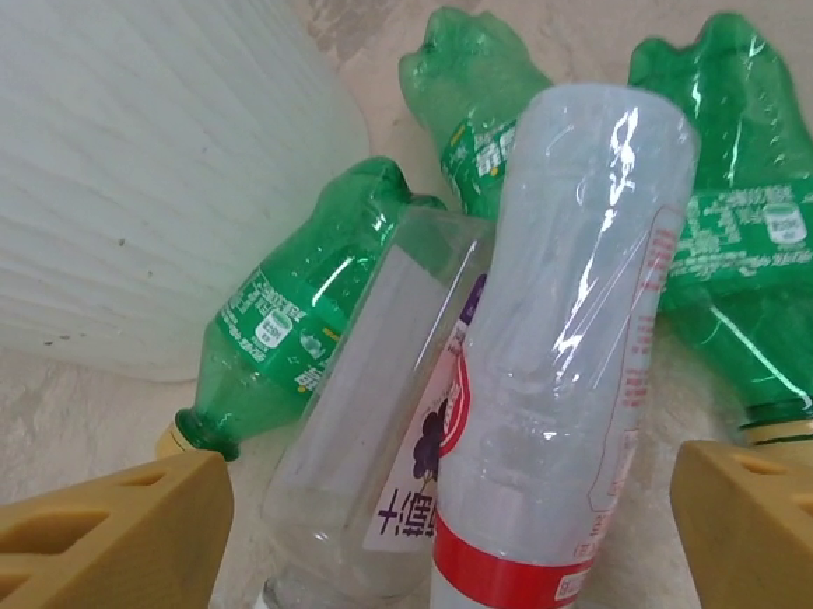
Robot self-check: advance 30 mm in gripper direction; still short of the purple-printed label at <409, 494>?
1. No 2. Yes
Answer: 2. Yes
How far to the left or right of where the gripper is pointing is the purple-printed label at <409, 494>? A rough figure will do.
Answer: Left: 12 mm
